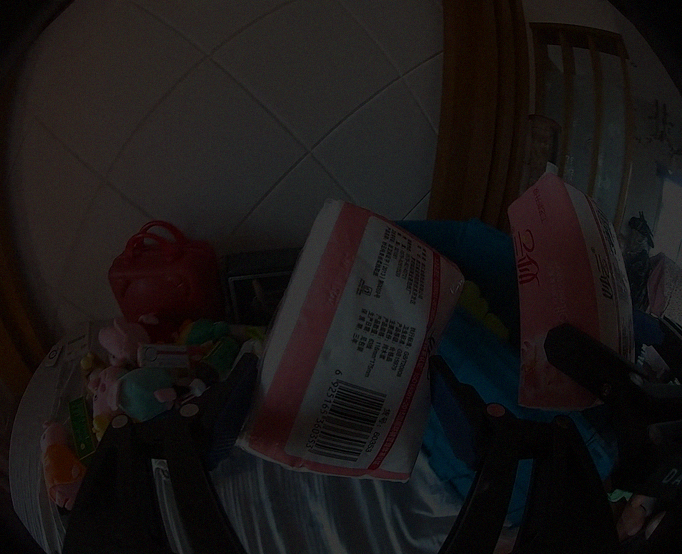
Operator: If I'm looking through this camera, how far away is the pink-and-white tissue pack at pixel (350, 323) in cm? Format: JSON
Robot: {"value_cm": 8.1}
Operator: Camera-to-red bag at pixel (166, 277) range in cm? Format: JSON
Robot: {"value_cm": 48.1}
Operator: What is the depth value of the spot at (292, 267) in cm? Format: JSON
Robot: {"value_cm": 61.1}
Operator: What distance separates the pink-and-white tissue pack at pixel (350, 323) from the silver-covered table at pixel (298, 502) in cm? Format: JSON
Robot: {"value_cm": 40.5}
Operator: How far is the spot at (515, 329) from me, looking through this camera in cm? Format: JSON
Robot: {"value_cm": 53.4}
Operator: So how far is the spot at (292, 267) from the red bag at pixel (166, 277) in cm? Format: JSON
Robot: {"value_cm": 29.6}
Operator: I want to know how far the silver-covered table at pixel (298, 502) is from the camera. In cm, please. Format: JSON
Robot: {"value_cm": 30.8}
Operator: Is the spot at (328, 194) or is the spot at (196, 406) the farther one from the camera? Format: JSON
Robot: {"value": "spot at (328, 194)"}
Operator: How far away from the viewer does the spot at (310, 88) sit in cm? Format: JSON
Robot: {"value_cm": 57.9}
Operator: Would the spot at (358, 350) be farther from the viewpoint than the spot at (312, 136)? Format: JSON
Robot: {"value": false}
